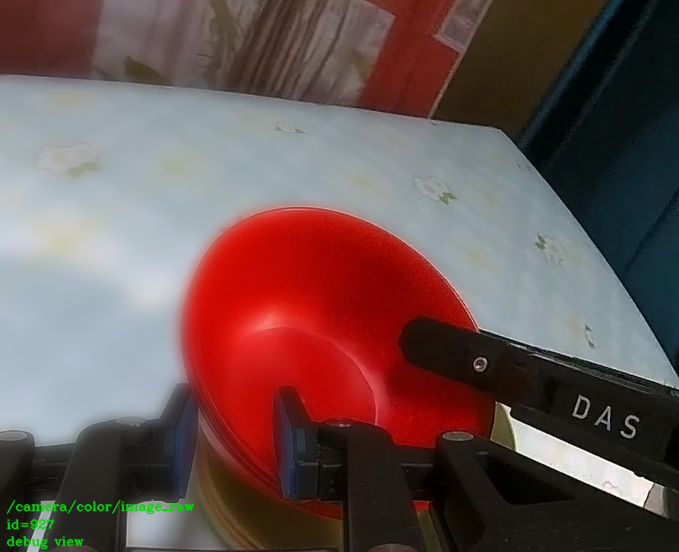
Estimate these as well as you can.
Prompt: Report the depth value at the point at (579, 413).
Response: About 0.133 m

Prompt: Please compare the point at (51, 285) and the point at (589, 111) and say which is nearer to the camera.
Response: The point at (51, 285)

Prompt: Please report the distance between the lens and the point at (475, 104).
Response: About 0.667 m

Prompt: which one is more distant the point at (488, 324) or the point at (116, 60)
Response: The point at (116, 60)

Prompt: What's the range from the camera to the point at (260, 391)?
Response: About 0.190 m

